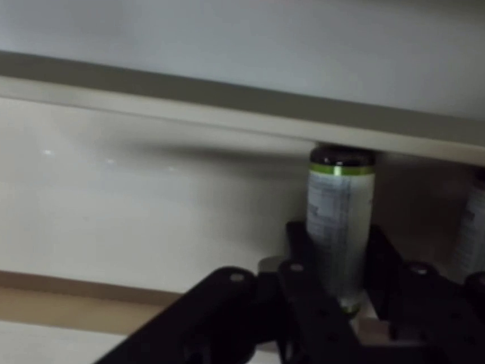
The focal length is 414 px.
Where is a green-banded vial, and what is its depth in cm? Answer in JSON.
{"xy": [340, 231], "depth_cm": 14.9}
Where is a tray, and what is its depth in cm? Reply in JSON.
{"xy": [123, 102], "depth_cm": 13.9}
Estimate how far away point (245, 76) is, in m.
0.157
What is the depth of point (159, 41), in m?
0.153
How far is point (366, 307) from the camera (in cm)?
17.6
